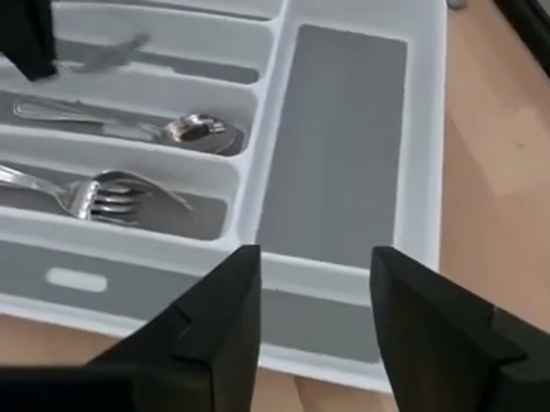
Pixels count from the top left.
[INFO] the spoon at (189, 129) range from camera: 357 millimeters
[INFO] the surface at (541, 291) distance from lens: 337 millimeters
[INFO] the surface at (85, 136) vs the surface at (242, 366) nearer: the surface at (242, 366)
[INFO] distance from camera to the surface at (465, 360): 67 millimeters
